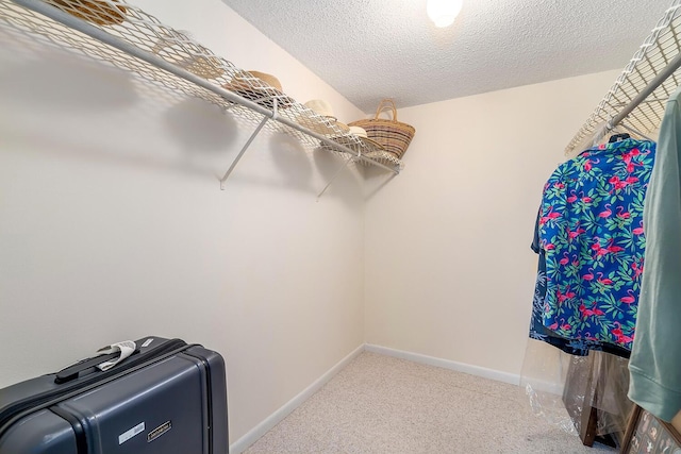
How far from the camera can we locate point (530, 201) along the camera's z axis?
2.07 meters

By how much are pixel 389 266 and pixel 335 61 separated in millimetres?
1602

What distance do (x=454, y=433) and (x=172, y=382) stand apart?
1538 mm

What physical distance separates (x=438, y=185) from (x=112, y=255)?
6.81 ft

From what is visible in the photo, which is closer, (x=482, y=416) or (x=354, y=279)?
(x=482, y=416)

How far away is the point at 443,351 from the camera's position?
239 cm

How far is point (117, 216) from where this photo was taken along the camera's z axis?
1.03 m

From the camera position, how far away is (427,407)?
1.87 metres

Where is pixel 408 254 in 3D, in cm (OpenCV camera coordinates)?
(56, 23, 250)

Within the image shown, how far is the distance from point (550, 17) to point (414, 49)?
24.6 inches

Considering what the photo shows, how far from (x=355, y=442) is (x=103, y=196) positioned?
5.26 ft

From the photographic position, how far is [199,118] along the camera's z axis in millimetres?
1280

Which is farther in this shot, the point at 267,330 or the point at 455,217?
the point at 455,217

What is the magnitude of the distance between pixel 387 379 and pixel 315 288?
0.88 meters

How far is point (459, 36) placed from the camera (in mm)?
1547

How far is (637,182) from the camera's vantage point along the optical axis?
1113 mm

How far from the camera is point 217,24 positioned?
4.40ft

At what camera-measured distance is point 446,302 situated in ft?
7.75

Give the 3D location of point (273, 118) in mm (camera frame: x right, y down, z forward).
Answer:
(-270, -441, 1230)

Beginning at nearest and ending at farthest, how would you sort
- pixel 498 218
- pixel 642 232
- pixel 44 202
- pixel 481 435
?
pixel 44 202 < pixel 642 232 < pixel 481 435 < pixel 498 218

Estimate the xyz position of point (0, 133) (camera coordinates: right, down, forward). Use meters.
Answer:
(-0.88, -0.24, 0.79)

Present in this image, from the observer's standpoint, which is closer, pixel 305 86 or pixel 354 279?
pixel 305 86

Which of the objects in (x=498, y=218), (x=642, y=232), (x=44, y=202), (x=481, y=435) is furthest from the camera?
(x=498, y=218)
